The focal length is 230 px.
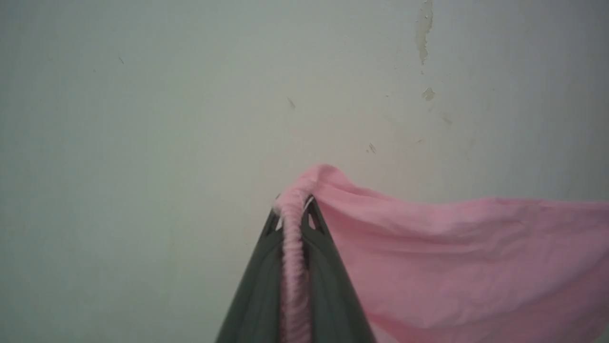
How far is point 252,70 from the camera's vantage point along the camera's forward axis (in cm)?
28.1

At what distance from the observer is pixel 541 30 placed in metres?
0.299

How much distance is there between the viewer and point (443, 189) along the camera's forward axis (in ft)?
1.097

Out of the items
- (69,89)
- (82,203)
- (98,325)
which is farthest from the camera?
(98,325)

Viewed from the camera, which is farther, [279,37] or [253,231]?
[253,231]

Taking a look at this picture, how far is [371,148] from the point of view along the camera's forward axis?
31.3 cm

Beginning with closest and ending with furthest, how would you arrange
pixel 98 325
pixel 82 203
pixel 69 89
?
pixel 69 89 → pixel 82 203 → pixel 98 325

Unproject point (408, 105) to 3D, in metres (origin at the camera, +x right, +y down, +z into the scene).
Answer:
(0.138, -0.079, 0.306)

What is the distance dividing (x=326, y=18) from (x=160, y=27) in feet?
0.630

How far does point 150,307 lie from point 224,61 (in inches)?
14.50

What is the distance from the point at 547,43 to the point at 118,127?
577 mm

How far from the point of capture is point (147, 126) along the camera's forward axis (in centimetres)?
28.5

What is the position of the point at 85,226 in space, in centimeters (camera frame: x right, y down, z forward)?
(-29.4, 8.2, 30.6)

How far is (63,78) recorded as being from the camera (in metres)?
0.264

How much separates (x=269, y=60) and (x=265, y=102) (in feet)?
0.162

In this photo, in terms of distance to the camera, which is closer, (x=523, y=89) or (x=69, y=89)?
(x=69, y=89)

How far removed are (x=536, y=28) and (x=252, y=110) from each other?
0.397 metres

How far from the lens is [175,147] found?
29.3 centimetres

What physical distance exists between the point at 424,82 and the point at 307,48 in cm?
15.6

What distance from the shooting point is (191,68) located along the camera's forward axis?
275 millimetres

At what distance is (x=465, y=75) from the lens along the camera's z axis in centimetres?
30.3

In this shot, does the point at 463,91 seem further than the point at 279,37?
Yes

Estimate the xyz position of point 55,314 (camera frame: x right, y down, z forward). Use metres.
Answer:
(-0.381, 0.228, 0.335)
